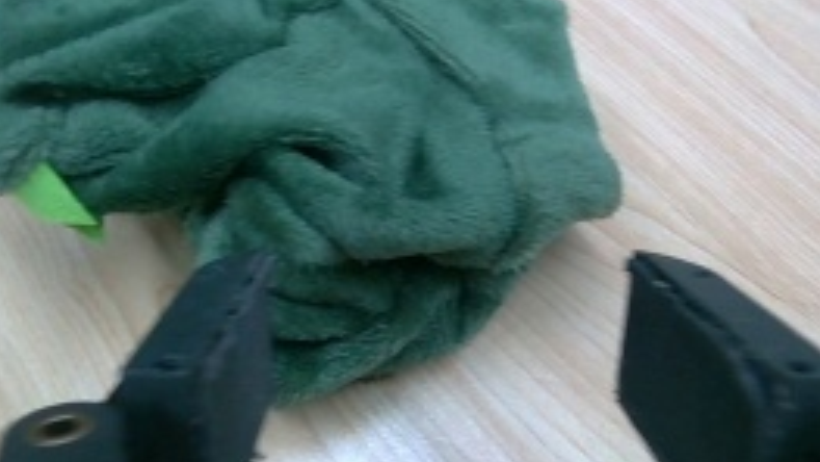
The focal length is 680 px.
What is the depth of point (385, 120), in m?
0.14
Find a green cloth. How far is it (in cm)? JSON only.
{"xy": [272, 63], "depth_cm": 14.7}
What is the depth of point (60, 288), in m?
0.17
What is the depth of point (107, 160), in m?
0.14
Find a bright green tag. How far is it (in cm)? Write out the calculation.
Position in the image: (48, 198)
Edge pixels: (28, 177), (90, 238)
Span in pixels = sqrt((90 - 28)^2 + (238 - 177)^2) = 87 px
Physical span: about 1.9 cm
Distance from the camera = focal length * physical span / span in pixels = 680 * 1.9 / 87 = 14.9 cm
